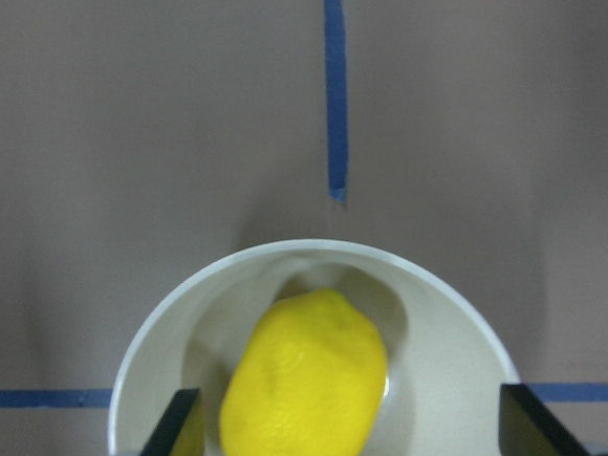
From the camera, how far is the point at (322, 446)? A rough figure will do.
Approx. 0.19 meters.

how far apart the point at (577, 352) and the point at (66, 418)
A rough figure will do.
Approx. 0.26 meters.

How much is the distance from the point at (126, 202) to the point at (530, 306)? A rough figure will do.
Approx. 0.20 meters.

